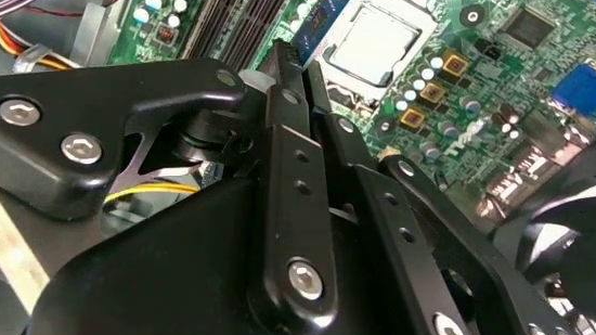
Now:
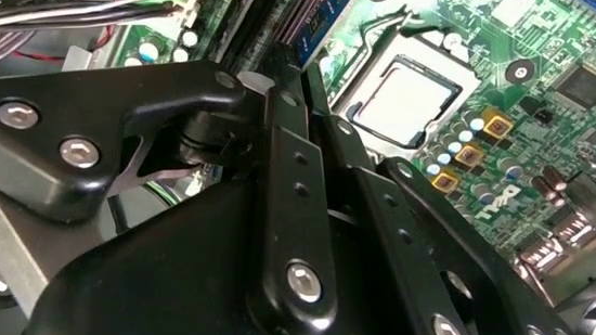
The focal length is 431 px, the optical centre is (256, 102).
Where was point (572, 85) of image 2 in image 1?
[518, 26]
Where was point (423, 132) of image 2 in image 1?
[390, 72]
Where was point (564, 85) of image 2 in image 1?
[511, 27]
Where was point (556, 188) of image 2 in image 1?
[510, 121]
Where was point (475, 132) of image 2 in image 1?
[436, 71]
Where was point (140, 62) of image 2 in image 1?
[147, 14]
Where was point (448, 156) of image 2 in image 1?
[413, 93]
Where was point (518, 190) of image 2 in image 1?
[480, 127]
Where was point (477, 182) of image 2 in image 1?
[443, 120]
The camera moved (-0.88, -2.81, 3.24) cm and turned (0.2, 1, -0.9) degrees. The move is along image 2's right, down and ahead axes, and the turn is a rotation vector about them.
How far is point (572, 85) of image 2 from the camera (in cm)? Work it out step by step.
In image 1: (518, 26)
Lens distortion: small
Corrected for the turn = (518, 26) rotated by (-0.2, -1, 0.9) degrees = (509, 32)
Parallax in x = 509 - 572 = -63 px
Pixels from centre = 509 - 256 = 253 px
Depth = (focal length * move right - pixels from centre * move ahead) / parallax = (431 * (-0.88) - 253 * 3.24) / (-63) = (-379.28 - 819.72) / (-63) = -1199 / (-63) = 19.0 cm
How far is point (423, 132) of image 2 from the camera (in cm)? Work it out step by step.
In image 1: (390, 72)
Lens distortion: small
Corrected for the turn = (390, 72) rotated by (-0.2, -1, 0.9) degrees = (382, 76)
Parallax in y = 76 - 132 = -56 px
Pixels from centre = 76 - 102 = -26 px
Depth = (focal length * move down - pixels from centre * move ahead) / parallax = (431 * (-2.81) - (-26) * 3.24) / (-56) = (-1211.11 - (-84.24)) / (-56) = -1126.87 / (-56) = 20.1 cm
